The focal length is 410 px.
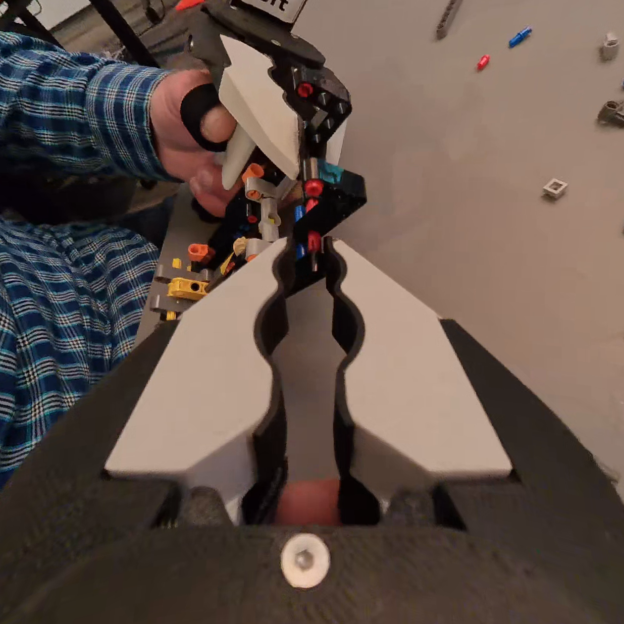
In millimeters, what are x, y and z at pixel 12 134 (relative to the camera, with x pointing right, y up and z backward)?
(-234, 141, -306)

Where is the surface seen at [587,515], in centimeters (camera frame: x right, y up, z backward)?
(3.9, -2.8, -6.1)

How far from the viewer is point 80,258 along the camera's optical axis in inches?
13.54

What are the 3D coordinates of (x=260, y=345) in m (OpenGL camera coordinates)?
(-0.011, -0.007, -0.089)

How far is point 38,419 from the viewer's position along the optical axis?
0.718 ft

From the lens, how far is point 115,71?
0.929 feet

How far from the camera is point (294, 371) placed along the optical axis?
22.5 centimetres

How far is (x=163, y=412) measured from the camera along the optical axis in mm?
74

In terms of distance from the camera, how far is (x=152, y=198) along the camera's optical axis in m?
1.81

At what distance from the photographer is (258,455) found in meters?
0.07

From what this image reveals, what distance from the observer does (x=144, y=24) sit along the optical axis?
3.25 metres

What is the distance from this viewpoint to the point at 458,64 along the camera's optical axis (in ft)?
0.95

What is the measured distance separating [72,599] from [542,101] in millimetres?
303
